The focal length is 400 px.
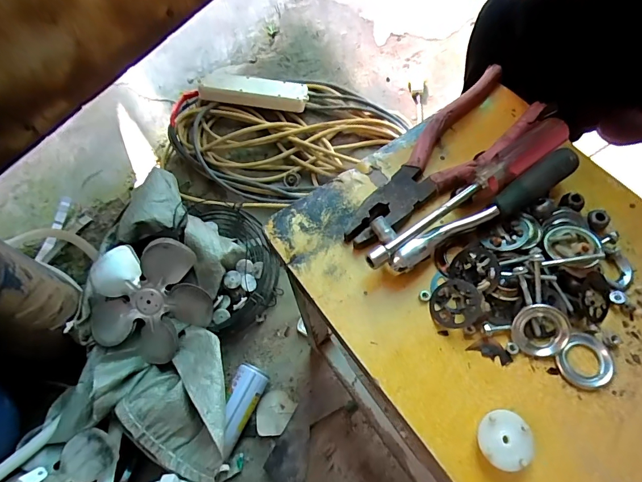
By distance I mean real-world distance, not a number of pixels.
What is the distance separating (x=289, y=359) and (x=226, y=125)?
52.6 cm

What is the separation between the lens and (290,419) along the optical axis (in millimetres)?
624

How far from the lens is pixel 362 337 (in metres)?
0.25

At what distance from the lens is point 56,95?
26.45 inches

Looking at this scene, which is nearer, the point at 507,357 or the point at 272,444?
the point at 507,357

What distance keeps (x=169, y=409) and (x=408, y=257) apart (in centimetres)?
46.0

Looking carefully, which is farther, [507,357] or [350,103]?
[350,103]

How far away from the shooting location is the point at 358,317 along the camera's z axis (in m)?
0.26

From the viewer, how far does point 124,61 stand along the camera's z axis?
72.8cm

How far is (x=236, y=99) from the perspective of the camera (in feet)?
2.75

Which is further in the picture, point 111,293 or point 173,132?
point 173,132

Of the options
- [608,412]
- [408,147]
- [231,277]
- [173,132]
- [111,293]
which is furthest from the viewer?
[173,132]

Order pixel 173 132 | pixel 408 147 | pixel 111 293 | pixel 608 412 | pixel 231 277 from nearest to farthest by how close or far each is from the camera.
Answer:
pixel 608 412 < pixel 408 147 < pixel 111 293 < pixel 231 277 < pixel 173 132

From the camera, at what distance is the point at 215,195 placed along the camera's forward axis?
31.31 inches

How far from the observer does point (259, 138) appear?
815 mm

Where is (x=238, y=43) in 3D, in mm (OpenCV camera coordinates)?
(-206, -493, 988)

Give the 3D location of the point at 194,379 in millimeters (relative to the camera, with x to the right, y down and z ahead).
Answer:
(-182, 199, 568)

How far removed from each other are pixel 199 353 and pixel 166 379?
63 millimetres

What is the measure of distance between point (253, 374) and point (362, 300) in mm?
409

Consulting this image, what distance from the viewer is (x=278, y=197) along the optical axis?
787 millimetres

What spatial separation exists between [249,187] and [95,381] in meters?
0.43

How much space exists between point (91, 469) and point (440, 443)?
512mm

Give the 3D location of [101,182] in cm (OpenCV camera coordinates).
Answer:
(-48.0, -12.9, 86.5)
